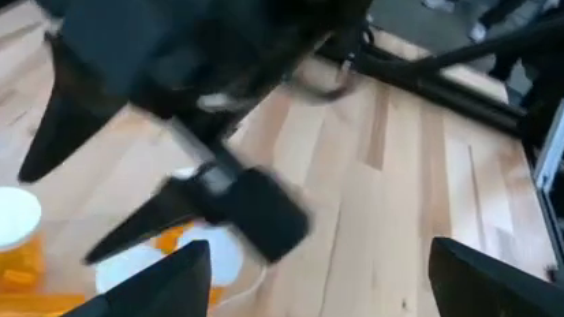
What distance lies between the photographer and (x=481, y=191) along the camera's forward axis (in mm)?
578

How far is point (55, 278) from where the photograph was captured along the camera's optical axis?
317 mm

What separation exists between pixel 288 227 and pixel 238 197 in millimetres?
25

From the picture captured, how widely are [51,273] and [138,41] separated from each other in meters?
0.24

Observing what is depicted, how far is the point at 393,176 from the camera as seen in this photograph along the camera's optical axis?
538mm

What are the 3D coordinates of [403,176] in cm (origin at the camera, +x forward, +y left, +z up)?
(54.4, -15.0, -2.3)

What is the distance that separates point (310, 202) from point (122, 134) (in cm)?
20.2

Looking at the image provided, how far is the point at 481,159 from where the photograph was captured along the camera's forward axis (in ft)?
2.10

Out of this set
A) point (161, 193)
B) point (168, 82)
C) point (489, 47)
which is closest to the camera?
point (168, 82)

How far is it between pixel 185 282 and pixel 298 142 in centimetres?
44.5

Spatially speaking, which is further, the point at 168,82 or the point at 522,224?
the point at 522,224

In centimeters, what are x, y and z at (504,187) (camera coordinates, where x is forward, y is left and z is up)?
(60.5, -30.7, -4.1)

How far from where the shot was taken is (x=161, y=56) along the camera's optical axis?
0.15m

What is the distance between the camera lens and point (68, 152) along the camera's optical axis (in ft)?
0.80

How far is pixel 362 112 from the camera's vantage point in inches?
24.51

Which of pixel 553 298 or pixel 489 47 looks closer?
pixel 553 298

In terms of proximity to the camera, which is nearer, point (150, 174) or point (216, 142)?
point (216, 142)

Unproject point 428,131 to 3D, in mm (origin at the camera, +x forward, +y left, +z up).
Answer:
(645, -213, 38)

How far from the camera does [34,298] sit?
0.852ft

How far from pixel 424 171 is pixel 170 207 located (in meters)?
0.43

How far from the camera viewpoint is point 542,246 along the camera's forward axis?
534 millimetres

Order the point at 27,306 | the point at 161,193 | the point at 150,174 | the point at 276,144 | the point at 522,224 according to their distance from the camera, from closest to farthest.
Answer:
the point at 161,193
the point at 27,306
the point at 150,174
the point at 276,144
the point at 522,224

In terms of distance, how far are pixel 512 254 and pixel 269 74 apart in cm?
43.0
